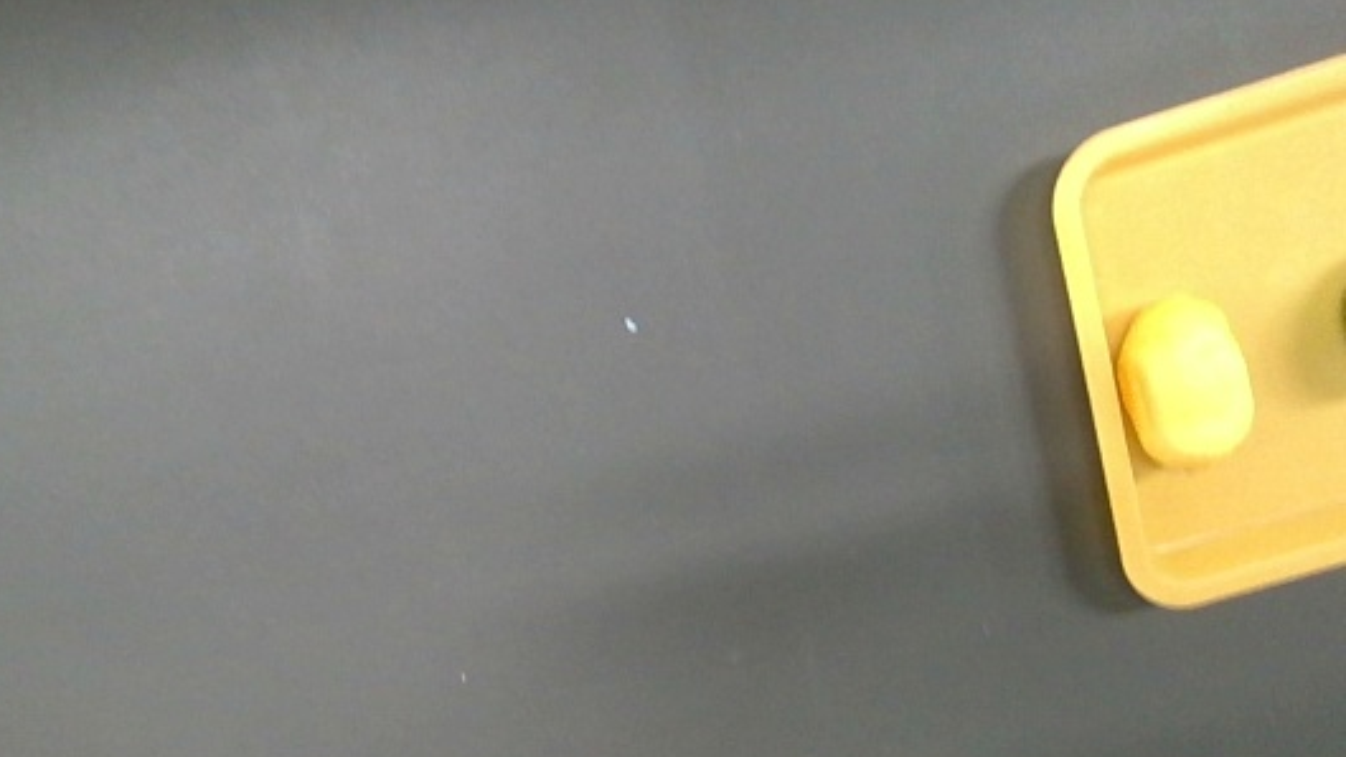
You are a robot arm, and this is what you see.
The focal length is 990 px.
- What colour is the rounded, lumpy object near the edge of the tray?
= It is bright yellow.
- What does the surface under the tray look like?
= It is a plain, dark grey surface with a couple of tiny pale specks on it.
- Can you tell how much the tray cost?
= No, the photo doesn't show what the tray cost, so I can't tell.
- Can u tell how long the item at (1184, 377) is
Give it in inches.
= 3.5
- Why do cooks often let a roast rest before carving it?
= Resting helps the meat hold on to its juices, so less runs out when it is cut.
